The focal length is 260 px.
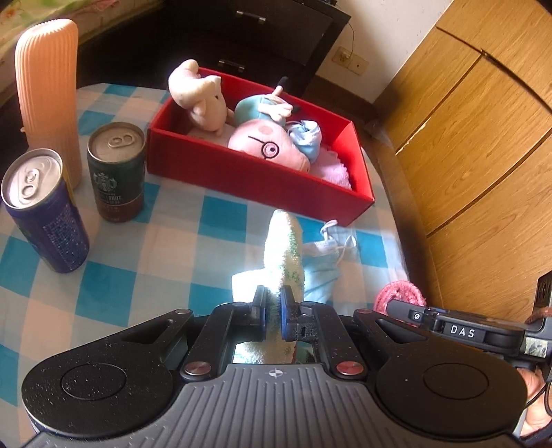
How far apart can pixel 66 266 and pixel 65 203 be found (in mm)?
77

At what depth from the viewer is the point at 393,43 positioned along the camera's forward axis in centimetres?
86.1

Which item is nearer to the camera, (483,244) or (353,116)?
(483,244)

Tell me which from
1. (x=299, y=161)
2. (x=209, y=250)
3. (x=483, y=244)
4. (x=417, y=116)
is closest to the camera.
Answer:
(x=209, y=250)

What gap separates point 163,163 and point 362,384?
0.28 meters

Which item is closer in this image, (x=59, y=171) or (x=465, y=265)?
(x=59, y=171)

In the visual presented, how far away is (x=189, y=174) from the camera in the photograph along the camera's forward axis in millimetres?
281

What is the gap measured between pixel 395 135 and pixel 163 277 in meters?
1.05

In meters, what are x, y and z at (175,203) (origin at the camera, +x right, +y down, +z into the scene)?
(-0.112, -0.034, 0.275)

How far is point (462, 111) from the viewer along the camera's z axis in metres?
0.61

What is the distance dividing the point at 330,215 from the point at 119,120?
33.0cm

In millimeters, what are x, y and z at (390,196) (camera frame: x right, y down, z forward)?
(451, -146, 935)

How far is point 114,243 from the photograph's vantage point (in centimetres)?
22.2

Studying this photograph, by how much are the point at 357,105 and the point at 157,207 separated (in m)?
1.24

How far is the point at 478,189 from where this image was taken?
545 millimetres

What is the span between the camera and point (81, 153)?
0.25m

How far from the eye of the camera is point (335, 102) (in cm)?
117.3

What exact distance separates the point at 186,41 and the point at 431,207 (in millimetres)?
948

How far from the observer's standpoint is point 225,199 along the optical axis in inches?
12.05

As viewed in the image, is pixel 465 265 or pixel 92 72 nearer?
pixel 92 72

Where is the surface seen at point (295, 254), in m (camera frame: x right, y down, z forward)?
(0.012, 0.012, 0.148)

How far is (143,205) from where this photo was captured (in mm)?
256

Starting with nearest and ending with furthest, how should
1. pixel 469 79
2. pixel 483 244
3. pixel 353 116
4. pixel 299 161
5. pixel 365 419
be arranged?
pixel 365 419 → pixel 299 161 → pixel 483 244 → pixel 469 79 → pixel 353 116
